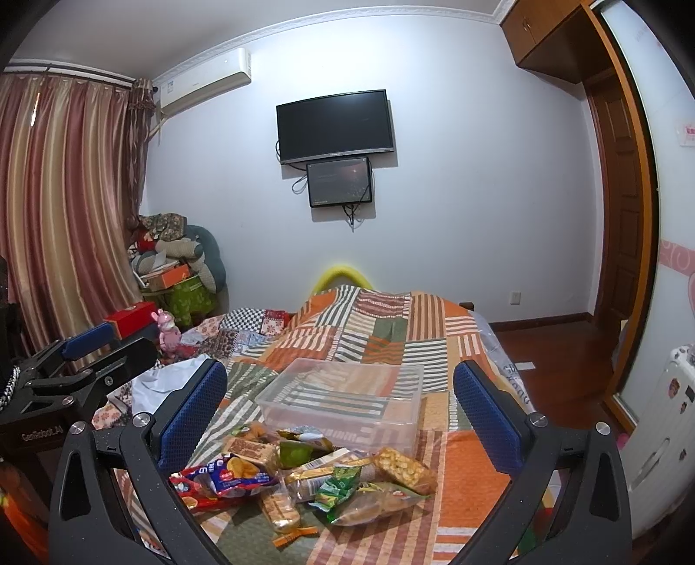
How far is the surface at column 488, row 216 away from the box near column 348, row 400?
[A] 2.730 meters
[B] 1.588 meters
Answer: B
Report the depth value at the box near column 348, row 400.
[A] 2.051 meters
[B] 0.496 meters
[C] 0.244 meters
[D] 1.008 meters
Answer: B
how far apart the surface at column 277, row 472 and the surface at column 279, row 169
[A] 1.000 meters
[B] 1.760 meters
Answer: B
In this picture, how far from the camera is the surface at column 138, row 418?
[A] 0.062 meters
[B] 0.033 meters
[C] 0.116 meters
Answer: A
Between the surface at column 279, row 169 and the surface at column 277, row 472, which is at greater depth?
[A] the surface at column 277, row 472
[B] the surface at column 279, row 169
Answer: B
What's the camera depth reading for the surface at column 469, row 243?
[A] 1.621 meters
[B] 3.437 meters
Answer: A
